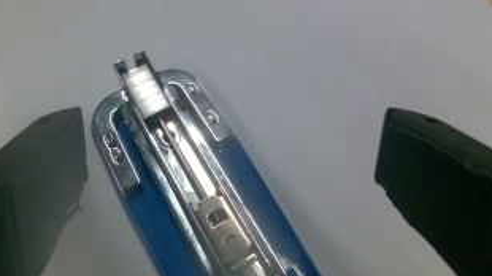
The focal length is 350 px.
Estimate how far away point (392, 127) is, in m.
0.088
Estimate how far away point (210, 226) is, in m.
0.116
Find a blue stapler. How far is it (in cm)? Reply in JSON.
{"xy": [218, 233], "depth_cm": 11.5}
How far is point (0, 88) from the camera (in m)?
0.186
